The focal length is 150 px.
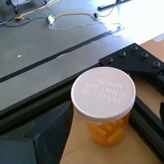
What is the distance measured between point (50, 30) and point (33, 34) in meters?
0.208

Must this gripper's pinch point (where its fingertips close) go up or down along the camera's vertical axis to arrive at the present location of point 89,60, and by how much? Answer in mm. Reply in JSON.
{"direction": "up", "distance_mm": 218}

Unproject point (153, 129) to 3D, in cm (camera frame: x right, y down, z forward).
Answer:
(6.3, 4.2, 12.2)

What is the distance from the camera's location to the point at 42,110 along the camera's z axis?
6.68 inches

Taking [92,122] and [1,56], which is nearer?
[92,122]

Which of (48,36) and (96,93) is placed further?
(48,36)

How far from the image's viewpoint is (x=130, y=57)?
0.181 m

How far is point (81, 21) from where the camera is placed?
76.52 inches

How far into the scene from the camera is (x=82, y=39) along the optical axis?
166.6 cm

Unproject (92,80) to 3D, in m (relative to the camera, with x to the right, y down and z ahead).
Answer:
(0.008, -0.001, 0.103)

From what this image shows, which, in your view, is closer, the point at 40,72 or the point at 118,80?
the point at 118,80

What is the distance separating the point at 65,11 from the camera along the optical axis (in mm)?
2236

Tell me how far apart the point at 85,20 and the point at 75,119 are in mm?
1975

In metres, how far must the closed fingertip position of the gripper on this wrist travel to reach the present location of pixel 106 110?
0.022

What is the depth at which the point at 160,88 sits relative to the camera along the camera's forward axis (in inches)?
6.36

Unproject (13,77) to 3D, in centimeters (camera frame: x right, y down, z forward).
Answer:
(-59.9, -3.9, 140.7)

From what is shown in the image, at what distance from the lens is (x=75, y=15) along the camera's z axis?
2104 mm

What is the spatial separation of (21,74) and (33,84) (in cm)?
20.5

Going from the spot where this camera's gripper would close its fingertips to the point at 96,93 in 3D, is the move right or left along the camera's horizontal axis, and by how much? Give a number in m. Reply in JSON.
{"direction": "left", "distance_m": 0.018}

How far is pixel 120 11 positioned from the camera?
2072 millimetres

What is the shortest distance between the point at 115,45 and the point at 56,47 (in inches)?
25.19

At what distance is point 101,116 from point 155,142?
6.5 cm

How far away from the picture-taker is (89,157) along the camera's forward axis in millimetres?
137

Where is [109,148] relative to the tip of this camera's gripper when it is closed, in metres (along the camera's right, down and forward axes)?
(-0.001, 0.046, 0.031)

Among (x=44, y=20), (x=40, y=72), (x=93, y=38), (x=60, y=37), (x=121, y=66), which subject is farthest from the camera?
(x=44, y=20)

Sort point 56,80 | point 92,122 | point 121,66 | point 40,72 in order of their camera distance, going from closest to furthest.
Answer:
point 92,122 < point 121,66 < point 56,80 < point 40,72

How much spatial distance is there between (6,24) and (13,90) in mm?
1342
